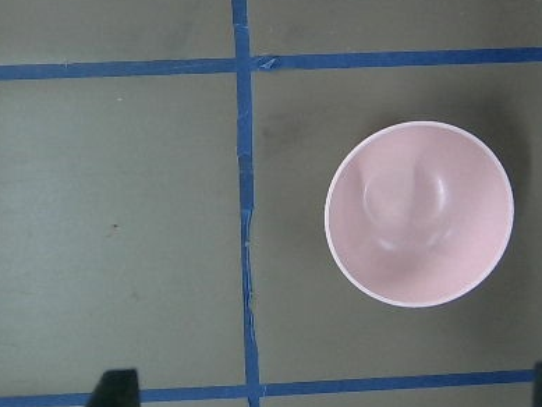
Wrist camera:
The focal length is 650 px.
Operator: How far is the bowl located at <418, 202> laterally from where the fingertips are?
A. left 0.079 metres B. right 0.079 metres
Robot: B.
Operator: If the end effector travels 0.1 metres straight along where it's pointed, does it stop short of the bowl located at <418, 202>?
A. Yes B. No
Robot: A.
